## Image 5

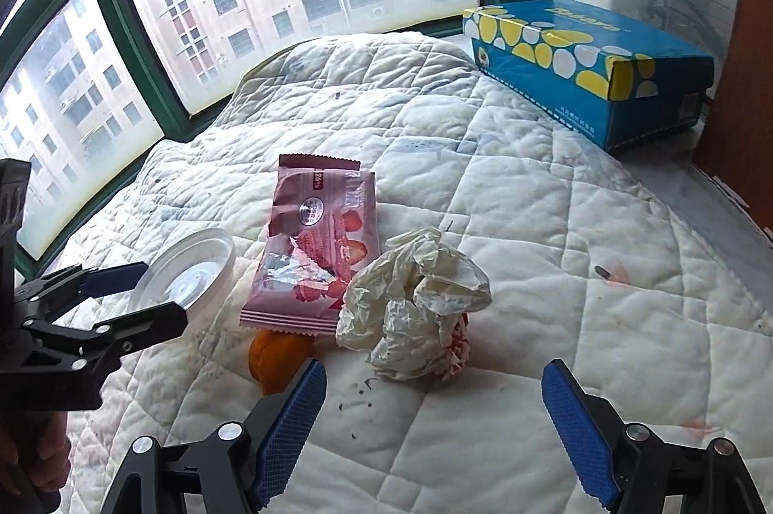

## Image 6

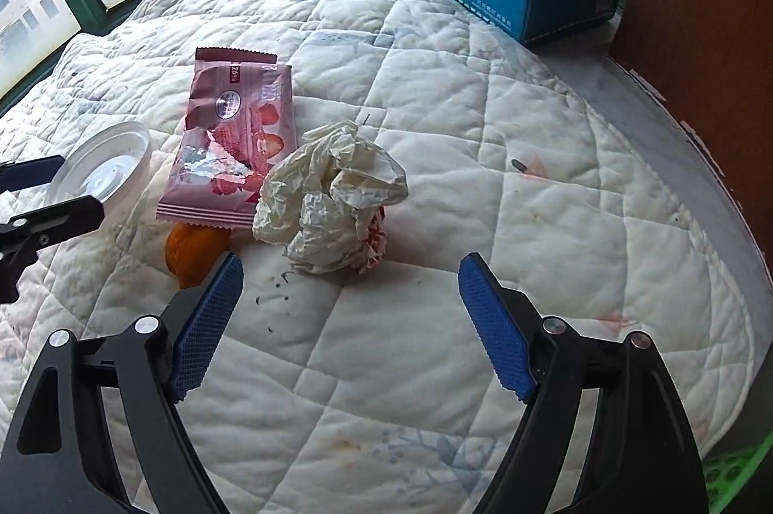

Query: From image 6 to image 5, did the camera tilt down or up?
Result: up
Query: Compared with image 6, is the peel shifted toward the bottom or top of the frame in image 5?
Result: bottom
